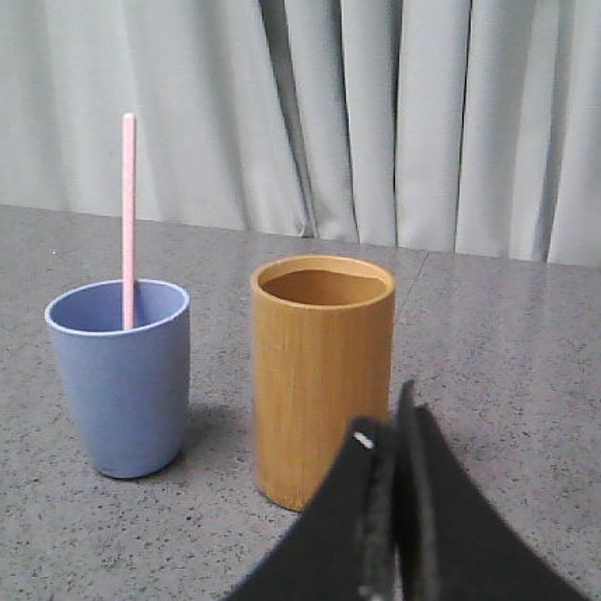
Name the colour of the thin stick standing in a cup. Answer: Light pink
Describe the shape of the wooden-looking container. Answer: An open-topped cylinder
What is the maximum extent of the blue cup at [119, 377]? Reply in plain English. Answer: Approximately 12.1cm.
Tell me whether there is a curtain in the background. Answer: Yes, a curtain hangs behind the table.
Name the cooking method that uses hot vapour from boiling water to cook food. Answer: Steaming
